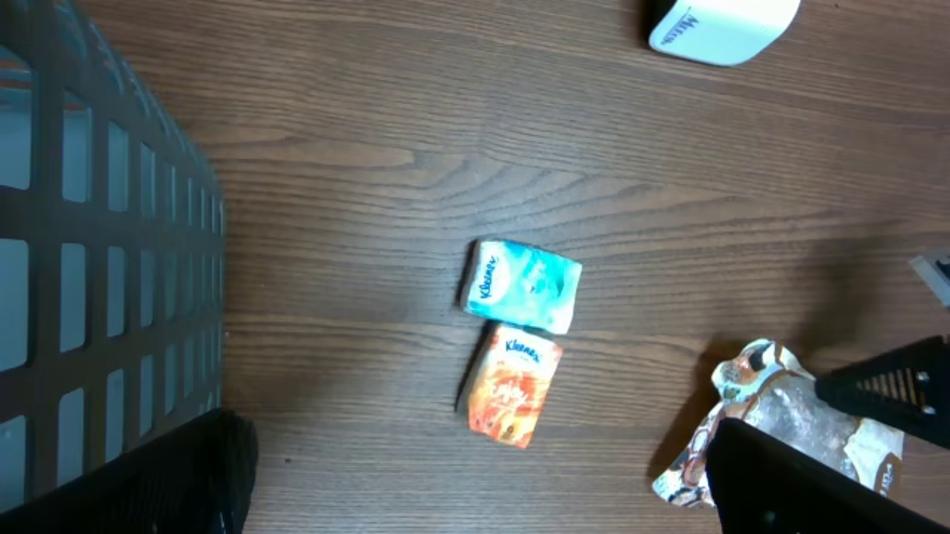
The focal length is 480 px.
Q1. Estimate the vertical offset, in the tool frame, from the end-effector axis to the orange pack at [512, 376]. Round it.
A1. down by 14 cm

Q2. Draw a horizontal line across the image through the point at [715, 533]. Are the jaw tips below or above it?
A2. above

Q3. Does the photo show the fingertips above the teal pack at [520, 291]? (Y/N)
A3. N

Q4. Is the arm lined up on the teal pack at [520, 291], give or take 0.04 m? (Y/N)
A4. N

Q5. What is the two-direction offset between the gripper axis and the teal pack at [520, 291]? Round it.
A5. right by 3 cm; down by 9 cm

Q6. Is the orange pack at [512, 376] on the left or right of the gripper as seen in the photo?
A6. right

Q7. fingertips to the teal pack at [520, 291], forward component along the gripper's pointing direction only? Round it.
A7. about 22 cm

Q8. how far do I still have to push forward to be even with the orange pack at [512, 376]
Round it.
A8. about 19 cm

